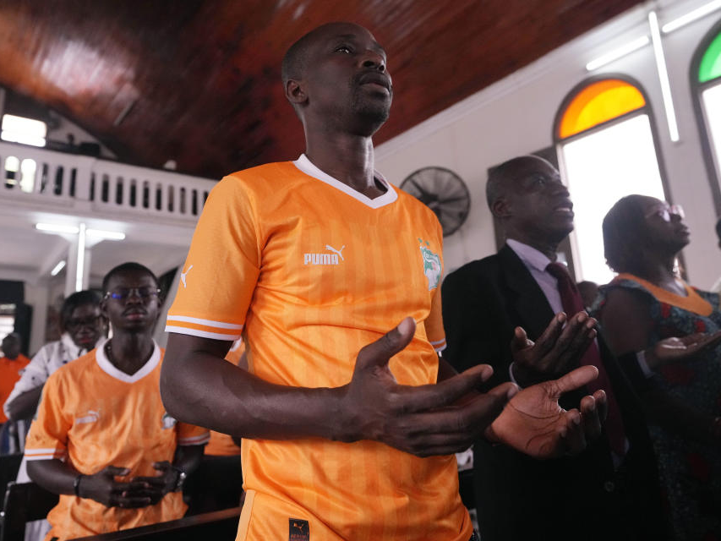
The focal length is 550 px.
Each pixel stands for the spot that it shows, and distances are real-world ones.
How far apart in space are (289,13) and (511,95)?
2181 millimetres

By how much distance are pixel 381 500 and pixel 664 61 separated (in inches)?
168

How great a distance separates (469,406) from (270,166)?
0.51m

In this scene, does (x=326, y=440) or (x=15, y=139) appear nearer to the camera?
(x=326, y=440)

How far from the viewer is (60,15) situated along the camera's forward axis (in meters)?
6.66

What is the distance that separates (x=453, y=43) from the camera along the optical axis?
4925 millimetres

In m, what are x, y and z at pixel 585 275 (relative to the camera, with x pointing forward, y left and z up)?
(4.35, -1.80, -0.04)

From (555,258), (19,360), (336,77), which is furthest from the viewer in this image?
(19,360)

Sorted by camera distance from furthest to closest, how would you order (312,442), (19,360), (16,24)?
(16,24), (19,360), (312,442)

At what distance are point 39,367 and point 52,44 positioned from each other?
20.0ft

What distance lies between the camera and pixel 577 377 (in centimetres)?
87

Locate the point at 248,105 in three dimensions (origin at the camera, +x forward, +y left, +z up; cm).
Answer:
(654, 132, 196)

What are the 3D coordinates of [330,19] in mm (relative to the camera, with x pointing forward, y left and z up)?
(5021, 269, 2297)

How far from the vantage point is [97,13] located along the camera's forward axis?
21.0 ft

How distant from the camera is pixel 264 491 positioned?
75 cm

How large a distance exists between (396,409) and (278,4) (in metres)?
5.22

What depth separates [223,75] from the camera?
247 inches

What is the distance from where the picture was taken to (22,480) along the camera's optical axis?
2293 millimetres

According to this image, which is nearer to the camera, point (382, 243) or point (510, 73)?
point (382, 243)

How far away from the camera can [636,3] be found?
4138 mm

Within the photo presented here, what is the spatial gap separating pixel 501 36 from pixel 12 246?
25.1ft

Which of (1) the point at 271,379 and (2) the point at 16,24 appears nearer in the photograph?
(1) the point at 271,379

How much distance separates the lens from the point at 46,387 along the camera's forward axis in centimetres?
182
